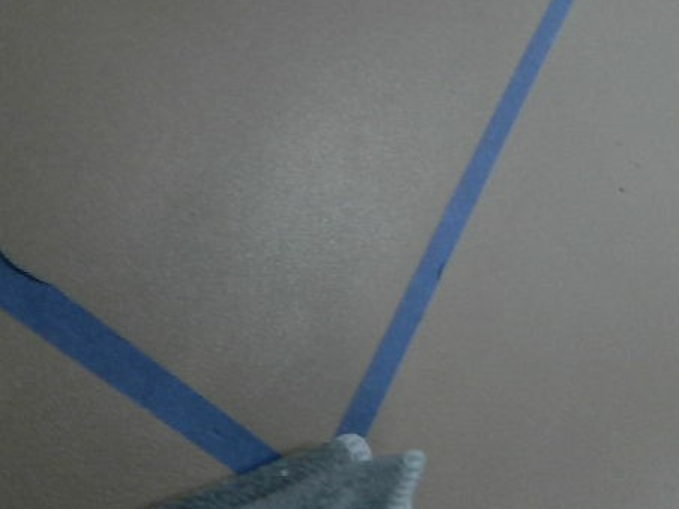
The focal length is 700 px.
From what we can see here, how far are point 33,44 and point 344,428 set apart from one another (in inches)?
4.67

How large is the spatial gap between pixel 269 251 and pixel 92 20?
67 millimetres

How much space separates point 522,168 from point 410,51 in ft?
0.199

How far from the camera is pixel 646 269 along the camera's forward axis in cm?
29.4

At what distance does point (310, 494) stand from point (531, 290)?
113 mm

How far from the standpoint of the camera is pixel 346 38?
20.8 centimetres

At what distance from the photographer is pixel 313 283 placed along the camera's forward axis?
0.616 feet

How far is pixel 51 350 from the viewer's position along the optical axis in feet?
0.477

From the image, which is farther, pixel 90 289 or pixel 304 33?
pixel 304 33

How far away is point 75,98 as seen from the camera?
0.514ft

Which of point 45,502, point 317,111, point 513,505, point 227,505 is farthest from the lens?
point 513,505

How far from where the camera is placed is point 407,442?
7.87 inches

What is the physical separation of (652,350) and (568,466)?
0.248 ft

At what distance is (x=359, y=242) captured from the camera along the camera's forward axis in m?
0.200

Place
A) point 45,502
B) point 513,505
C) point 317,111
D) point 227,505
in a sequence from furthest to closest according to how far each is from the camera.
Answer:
point 513,505 → point 317,111 → point 227,505 → point 45,502

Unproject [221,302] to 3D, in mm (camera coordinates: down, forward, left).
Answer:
(12, 171, 29)

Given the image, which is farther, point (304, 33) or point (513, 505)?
point (513, 505)

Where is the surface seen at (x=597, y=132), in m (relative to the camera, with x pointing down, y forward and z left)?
(-0.050, 0.285, -0.106)

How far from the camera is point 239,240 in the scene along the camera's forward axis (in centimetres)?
17.6

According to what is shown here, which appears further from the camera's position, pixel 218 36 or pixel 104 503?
pixel 218 36

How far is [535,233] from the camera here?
9.85 inches

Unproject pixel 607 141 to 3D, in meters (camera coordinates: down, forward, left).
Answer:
(-0.047, 0.289, -0.111)

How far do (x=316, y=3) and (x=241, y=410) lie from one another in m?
0.116
